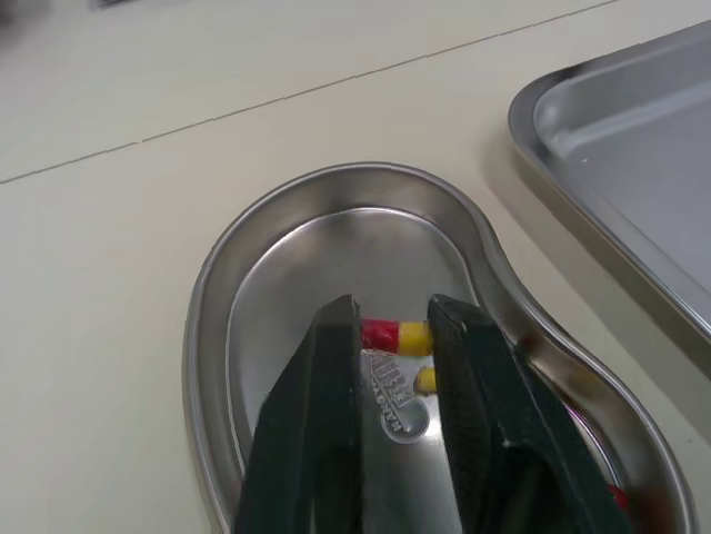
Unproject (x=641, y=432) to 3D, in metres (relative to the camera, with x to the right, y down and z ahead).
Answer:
(0.071, 0.042, 0.108)

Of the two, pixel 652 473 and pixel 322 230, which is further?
pixel 322 230

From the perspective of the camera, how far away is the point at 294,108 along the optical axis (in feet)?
0.800

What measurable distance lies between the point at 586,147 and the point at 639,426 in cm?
13.7

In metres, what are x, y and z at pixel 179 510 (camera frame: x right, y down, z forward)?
(-0.050, 0.068, 0.121)

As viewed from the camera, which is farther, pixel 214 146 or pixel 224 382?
pixel 214 146

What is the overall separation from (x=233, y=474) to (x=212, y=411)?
0.019m

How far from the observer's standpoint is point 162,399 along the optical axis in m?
0.144

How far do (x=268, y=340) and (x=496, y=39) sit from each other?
232 mm

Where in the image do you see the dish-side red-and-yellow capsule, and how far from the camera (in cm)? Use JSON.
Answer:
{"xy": [394, 335], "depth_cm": 13.4}

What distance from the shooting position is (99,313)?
6.60 inches

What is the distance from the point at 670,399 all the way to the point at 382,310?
0.092 meters

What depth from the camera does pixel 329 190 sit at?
0.594 feet

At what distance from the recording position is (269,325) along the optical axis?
0.514 feet

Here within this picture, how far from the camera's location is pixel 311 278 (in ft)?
0.550

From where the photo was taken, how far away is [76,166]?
23.2 cm

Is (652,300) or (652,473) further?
(652,300)

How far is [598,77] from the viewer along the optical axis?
8.13 inches
